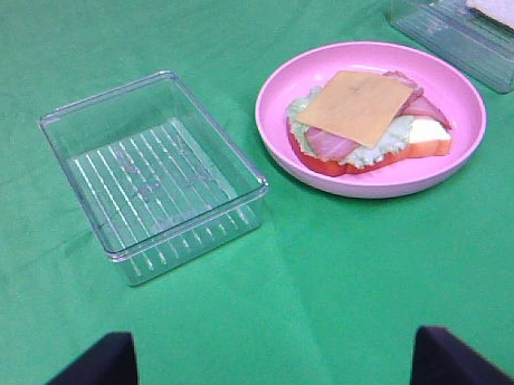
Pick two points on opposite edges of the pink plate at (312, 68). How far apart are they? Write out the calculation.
Real size ~ 20.6 cm
Edge pixels: (256, 119), (485, 119)
Size in the image = 485 - 256 = 229 px
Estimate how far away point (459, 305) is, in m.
0.409
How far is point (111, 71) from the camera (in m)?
0.624
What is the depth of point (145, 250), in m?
0.405
